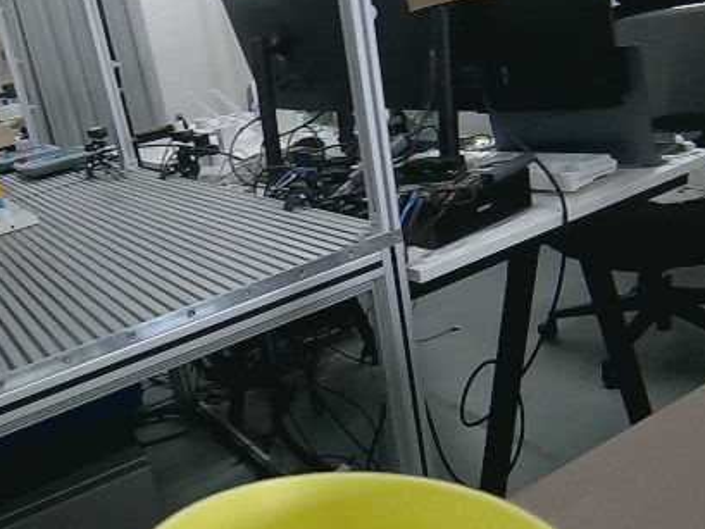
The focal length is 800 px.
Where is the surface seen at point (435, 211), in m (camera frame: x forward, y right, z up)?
(1.249, 0.126, 0.081)

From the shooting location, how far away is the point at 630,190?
1.412m

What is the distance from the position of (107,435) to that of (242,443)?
75.3cm

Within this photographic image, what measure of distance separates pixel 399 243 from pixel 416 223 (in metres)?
0.108

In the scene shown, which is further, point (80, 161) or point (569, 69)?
point (80, 161)

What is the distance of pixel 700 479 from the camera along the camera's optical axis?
463 millimetres

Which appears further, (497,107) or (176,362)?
(497,107)

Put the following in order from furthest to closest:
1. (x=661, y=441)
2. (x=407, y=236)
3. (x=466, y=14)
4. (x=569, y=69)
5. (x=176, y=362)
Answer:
1. (x=466, y=14)
2. (x=569, y=69)
3. (x=407, y=236)
4. (x=176, y=362)
5. (x=661, y=441)

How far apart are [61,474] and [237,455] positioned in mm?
858

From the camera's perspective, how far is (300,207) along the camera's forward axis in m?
1.375

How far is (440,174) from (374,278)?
22.9 centimetres

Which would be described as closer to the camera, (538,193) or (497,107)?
(538,193)

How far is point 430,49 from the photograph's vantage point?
1593mm

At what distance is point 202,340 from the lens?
1.003m

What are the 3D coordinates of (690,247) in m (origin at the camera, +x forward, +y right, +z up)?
(2.058, 0.832, 0.040)

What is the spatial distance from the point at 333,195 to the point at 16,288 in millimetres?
550

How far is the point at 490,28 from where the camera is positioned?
4.955 feet

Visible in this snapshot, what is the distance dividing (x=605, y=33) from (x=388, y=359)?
2.090 feet

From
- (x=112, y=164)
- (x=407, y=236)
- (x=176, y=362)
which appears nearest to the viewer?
(x=176, y=362)

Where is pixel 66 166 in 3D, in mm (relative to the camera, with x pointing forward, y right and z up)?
(2247, -813, 280)

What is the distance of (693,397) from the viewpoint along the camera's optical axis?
546mm

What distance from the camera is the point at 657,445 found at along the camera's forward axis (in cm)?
50.0

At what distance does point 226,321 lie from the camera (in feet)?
3.372
